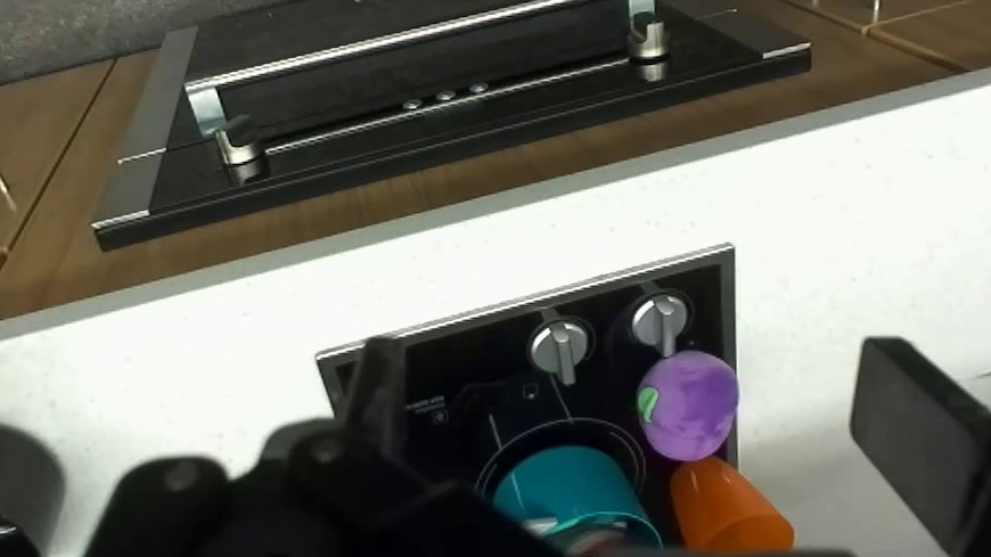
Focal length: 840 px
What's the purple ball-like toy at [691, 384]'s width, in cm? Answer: roughly 6.7 cm
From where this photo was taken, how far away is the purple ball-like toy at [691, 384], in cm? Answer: roughly 56.4 cm
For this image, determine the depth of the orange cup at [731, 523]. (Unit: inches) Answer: roughly 23.5 in
